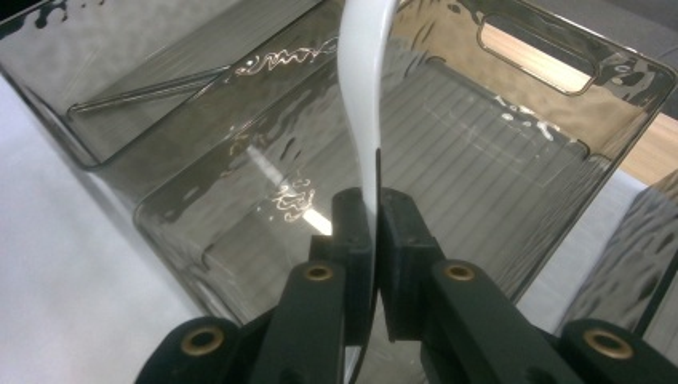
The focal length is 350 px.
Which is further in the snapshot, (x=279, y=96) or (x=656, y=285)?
(x=279, y=96)

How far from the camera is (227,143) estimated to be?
18.5cm

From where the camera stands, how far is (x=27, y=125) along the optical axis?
289 mm

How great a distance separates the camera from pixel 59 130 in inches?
7.96

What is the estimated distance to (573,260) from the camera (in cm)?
22.5

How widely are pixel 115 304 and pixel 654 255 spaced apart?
299mm

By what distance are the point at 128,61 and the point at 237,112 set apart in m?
0.16

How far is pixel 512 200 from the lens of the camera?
0.790 ft

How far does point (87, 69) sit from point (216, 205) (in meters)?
0.19

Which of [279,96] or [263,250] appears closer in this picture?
[279,96]

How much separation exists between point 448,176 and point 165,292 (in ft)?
0.68

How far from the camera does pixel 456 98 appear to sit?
0.28m

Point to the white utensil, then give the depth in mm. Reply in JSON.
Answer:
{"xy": [363, 104], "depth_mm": 82}

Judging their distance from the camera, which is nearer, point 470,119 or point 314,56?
point 314,56

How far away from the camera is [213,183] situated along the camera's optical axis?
19.5 cm

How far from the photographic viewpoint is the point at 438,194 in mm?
245

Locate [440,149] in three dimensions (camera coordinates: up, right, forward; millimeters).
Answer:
(32, 77, 262)

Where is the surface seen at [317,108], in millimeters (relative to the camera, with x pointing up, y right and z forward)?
(55, -14, 227)
